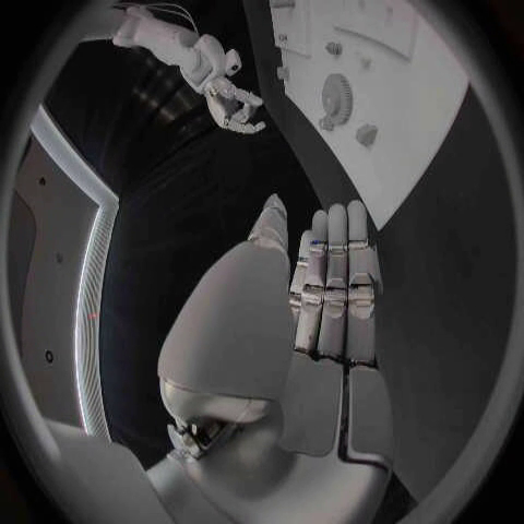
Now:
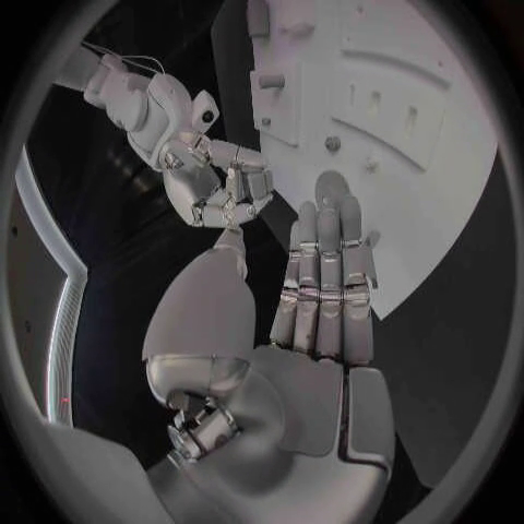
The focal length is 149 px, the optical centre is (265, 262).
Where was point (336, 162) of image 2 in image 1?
[339, 64]
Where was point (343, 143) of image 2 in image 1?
[343, 47]
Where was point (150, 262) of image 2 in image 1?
[177, 185]
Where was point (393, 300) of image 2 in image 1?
[393, 204]
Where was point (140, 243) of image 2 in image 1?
[168, 170]
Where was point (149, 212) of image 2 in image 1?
[176, 139]
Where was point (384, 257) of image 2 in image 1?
[383, 153]
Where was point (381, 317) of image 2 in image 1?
[382, 225]
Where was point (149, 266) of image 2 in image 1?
[176, 189]
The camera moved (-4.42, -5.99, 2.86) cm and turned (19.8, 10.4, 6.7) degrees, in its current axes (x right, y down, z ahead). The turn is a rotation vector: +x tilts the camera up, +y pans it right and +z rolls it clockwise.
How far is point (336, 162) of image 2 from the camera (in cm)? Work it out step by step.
Same point in image 1: (339, 64)
Lens distortion: too large to triangulate
Estimated depth ≈ 16.2 cm
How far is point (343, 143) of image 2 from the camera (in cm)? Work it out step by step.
Same point in image 1: (343, 47)
Lens distortion: too large to triangulate
Estimated depth ≈ 14.1 cm
